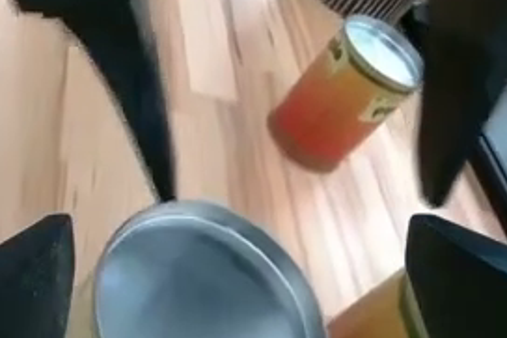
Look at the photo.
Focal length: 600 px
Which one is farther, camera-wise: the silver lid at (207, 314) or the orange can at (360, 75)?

The orange can.

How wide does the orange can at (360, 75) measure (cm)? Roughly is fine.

6 cm.

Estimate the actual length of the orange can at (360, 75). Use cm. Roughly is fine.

12 cm.

